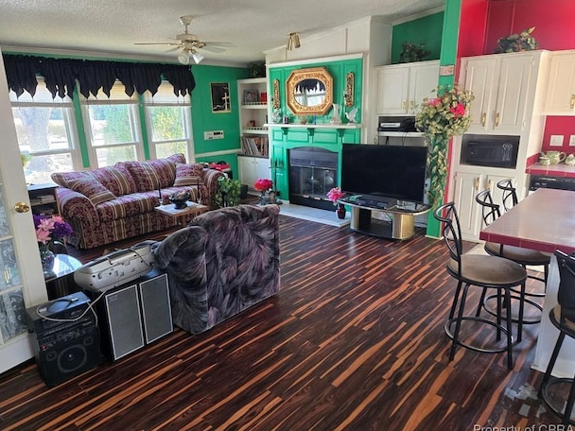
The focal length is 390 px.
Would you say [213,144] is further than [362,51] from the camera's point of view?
Yes

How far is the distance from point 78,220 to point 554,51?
581 centimetres

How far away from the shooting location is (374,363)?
267 centimetres

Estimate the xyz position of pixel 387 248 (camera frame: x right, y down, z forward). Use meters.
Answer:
(1.21, 0.40, 4.79)

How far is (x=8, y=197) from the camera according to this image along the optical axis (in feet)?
8.25

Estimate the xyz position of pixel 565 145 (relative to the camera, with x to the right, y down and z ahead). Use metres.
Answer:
(3.23, -0.82, 4.60)

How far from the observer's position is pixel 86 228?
4866 mm

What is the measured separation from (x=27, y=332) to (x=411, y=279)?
3.29 m

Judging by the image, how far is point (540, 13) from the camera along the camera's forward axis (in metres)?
4.46

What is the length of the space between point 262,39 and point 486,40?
2.94m

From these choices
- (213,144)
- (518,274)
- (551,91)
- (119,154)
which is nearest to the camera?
(518,274)

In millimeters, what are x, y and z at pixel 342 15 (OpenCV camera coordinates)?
(693, -2510, 4935)

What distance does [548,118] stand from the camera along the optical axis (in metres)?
4.64

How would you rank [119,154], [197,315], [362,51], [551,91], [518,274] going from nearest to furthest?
[518,274], [197,315], [551,91], [362,51], [119,154]

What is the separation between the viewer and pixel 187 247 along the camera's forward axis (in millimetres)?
2737

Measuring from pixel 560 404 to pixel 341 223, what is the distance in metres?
3.65

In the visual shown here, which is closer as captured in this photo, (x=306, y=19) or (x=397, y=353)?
(x=397, y=353)

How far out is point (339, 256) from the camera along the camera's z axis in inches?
179

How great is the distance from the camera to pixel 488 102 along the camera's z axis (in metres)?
4.44

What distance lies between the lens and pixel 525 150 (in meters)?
4.30

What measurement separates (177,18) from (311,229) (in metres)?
3.09

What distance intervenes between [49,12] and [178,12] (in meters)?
1.18
